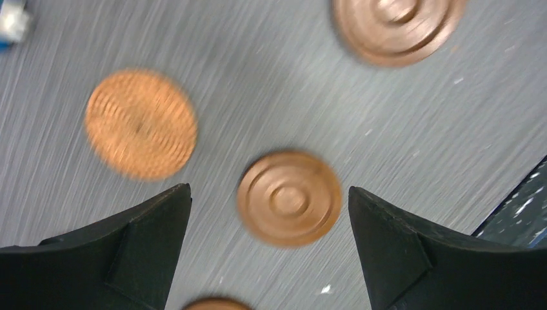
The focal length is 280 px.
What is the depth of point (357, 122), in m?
0.274
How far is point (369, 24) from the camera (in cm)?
23.9
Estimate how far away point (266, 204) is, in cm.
29.2
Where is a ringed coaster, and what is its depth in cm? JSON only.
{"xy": [289, 190], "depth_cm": 28.9}
